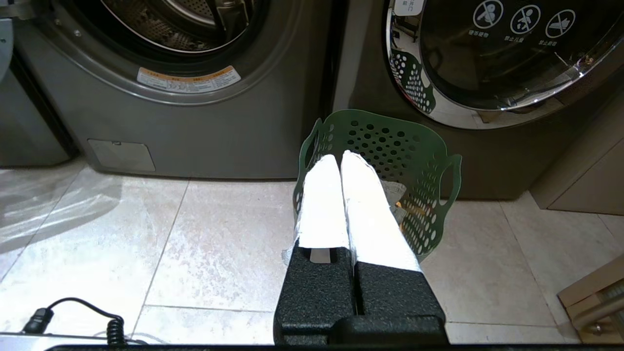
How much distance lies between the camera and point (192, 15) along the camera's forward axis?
3.452ft

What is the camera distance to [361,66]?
0.712m

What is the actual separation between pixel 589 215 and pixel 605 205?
0.170 ft

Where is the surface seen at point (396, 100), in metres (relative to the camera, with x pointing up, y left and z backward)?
(0.180, -0.198, -0.760)

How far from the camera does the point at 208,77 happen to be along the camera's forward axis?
762mm

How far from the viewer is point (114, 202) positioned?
0.898 meters

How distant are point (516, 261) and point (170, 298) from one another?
3.079ft

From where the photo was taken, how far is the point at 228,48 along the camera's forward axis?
0.732 metres

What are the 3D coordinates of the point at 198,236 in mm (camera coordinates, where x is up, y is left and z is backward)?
(-163, 307, -849)

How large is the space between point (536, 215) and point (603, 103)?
1.304ft

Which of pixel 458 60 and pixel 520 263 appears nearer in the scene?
pixel 458 60

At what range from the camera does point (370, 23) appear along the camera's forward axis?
641mm

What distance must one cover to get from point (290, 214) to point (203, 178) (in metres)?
0.298

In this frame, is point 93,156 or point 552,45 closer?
point 552,45

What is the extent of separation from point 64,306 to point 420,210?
83.8 centimetres

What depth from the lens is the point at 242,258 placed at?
81.9 centimetres

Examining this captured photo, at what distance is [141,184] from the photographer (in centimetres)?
94.8

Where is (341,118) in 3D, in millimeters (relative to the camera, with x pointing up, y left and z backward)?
(142, -69, -797)

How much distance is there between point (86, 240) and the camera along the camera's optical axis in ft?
2.669

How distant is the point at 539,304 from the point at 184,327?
89.4 cm

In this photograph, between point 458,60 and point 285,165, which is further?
point 285,165
